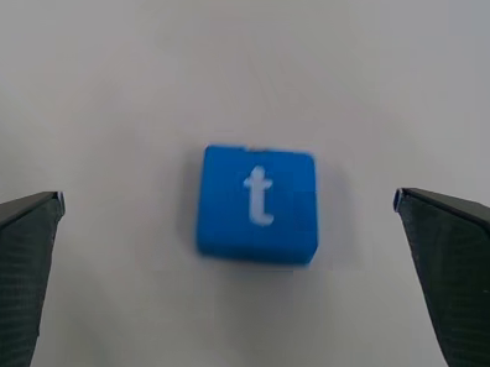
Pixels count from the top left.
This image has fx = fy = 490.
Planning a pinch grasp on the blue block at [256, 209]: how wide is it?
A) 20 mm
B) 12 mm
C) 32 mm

C)

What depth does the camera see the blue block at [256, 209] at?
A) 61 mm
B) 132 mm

B)

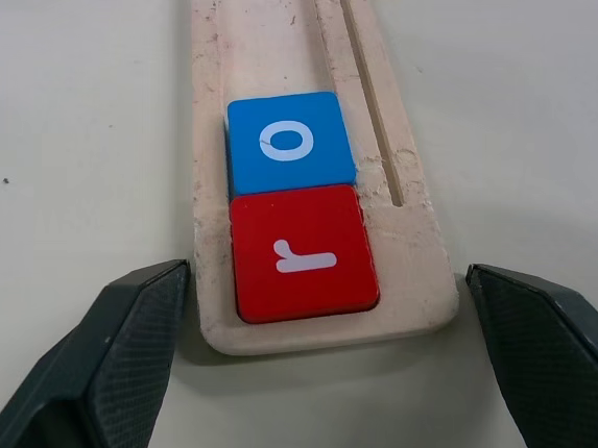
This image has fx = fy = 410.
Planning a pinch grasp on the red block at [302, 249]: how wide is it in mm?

29 mm

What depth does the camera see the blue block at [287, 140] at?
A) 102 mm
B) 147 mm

A)

